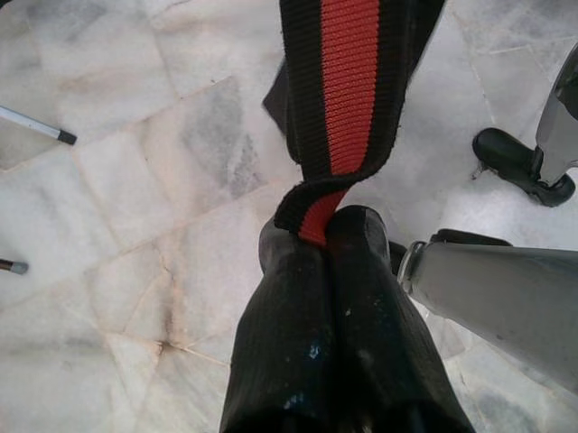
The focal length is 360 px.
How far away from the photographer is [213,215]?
772mm

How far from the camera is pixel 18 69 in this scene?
33.76 inches

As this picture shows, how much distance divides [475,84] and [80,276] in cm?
92.8

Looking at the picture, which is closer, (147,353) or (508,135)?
(508,135)

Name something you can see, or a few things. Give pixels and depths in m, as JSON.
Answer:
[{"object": "red-striped neckband", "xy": [348, 81], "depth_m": 0.067}]

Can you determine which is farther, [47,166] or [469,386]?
[47,166]

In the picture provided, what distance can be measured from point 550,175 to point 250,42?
24.74 inches

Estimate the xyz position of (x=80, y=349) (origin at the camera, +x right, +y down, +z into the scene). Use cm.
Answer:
(-46.3, 29.4, 79.7)

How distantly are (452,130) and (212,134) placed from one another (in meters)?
0.492

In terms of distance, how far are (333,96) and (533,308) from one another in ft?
0.650

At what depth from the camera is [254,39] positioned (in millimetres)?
780

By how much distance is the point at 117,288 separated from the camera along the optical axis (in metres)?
0.792

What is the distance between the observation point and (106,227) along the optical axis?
801 mm

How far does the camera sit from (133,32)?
81.9 cm

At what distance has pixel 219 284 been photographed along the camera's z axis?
0.765 m

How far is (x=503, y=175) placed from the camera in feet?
2.214

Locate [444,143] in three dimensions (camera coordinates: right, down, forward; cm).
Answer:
(30.6, -14.5, 71.0)
